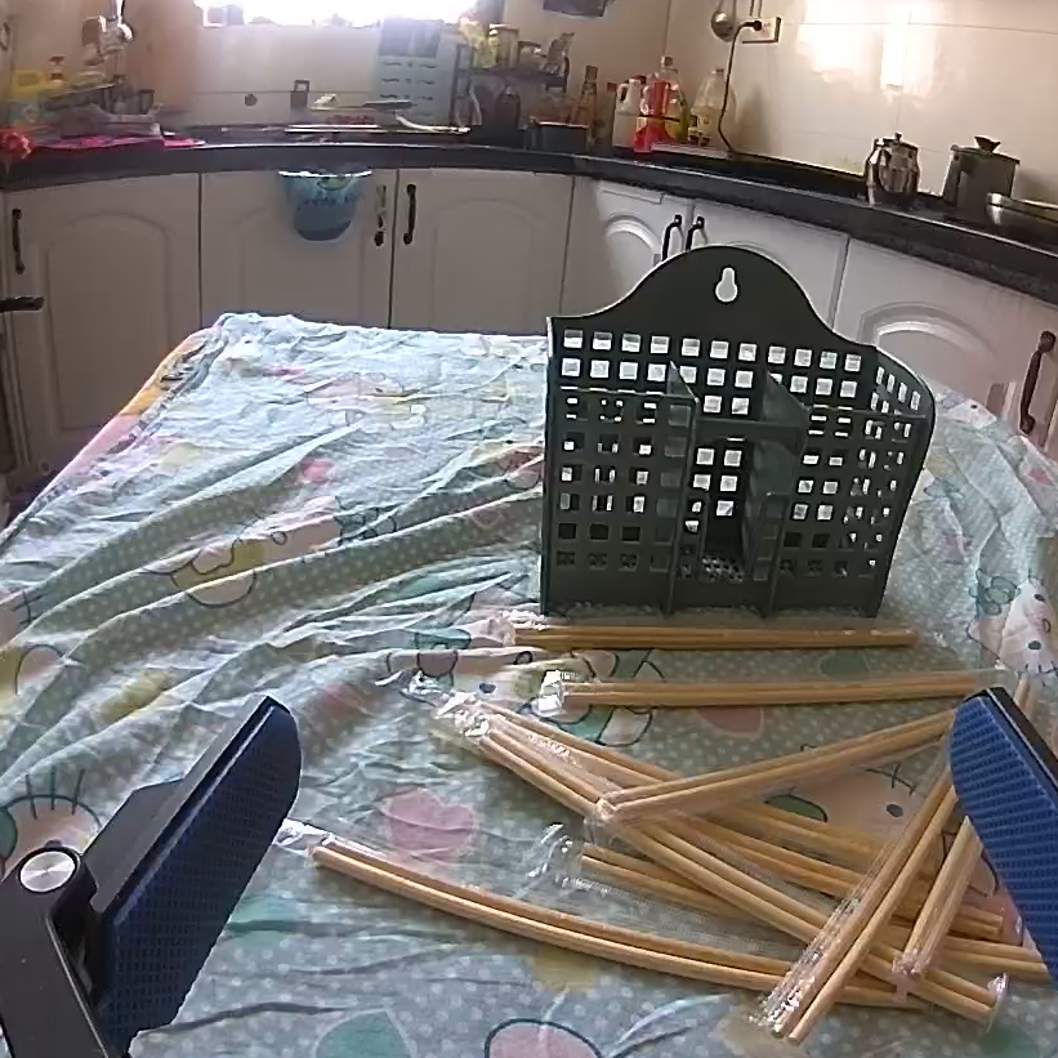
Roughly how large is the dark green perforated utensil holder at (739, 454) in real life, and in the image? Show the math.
Physical span ≈ 17.8 cm
Opposite edges: (736, 607), (739, 249)
Apparent span = √((739 - 736)² + (607 - 249)²) = 358 px
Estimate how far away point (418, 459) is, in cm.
49.9
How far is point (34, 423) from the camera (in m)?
1.292
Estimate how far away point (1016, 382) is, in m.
0.892
